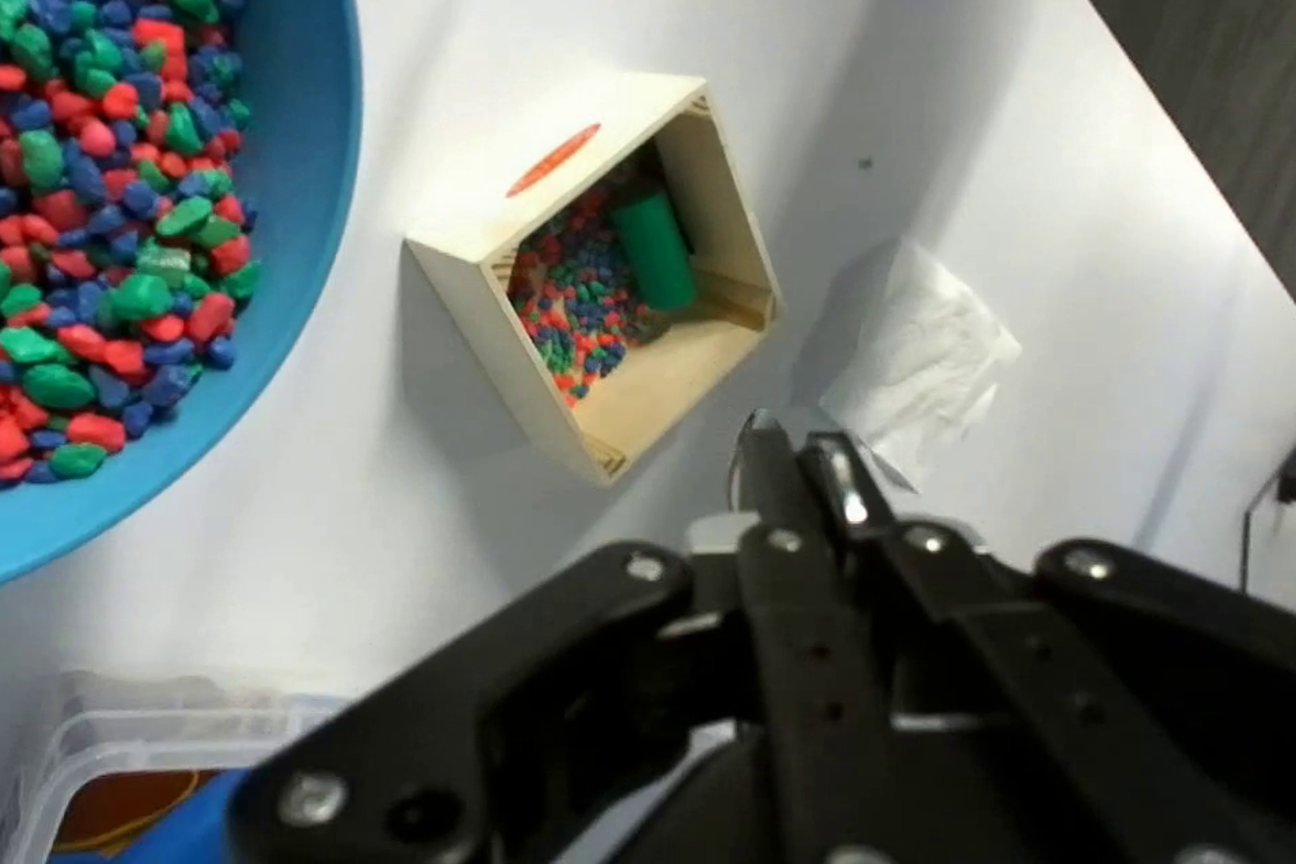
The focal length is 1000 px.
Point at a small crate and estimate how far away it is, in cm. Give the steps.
Location: (634, 110)
Edge pixels: (527, 116), (700, 397)
Apparent size = sqrt((700 - 527)^2 + (397 - 116)^2) = 330 px
Physical size: about 15.2 cm
Depth = focal length * physical size / apparent size = 1000 * 15.2 / 330 = 46.1 cm
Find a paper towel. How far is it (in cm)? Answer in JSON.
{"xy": [936, 351], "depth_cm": 68.4}
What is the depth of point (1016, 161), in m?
0.685
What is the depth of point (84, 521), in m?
0.187
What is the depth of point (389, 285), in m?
0.421
